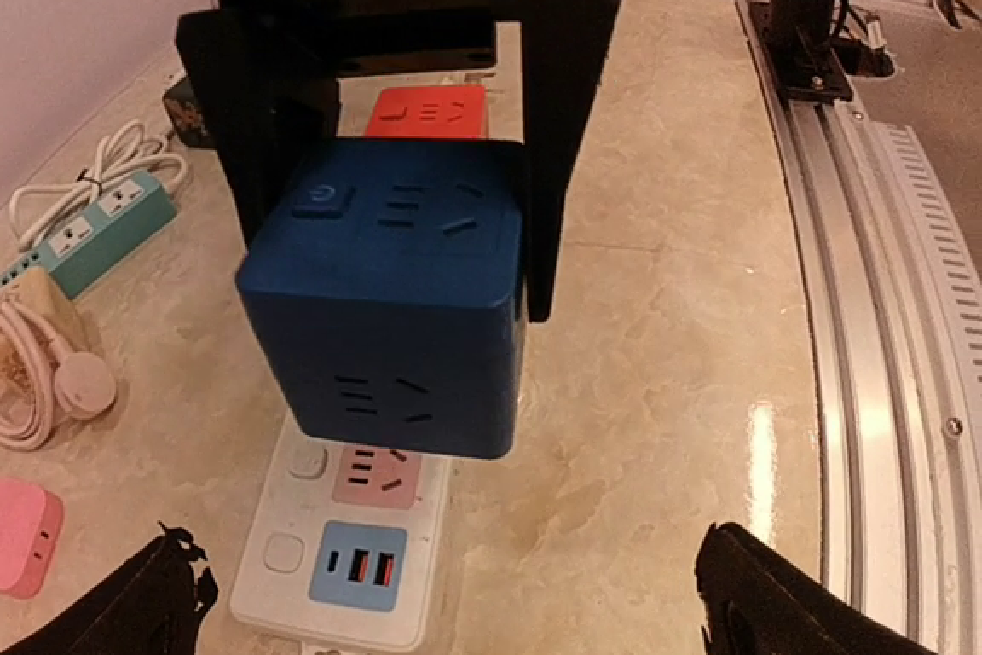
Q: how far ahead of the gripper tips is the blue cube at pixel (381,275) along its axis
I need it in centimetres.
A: 4.3 centimetres.
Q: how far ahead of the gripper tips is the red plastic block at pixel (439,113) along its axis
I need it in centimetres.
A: 24.3 centimetres.
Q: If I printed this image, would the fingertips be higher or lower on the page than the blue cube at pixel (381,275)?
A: Lower.
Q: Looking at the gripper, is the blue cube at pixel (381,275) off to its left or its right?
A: Left.
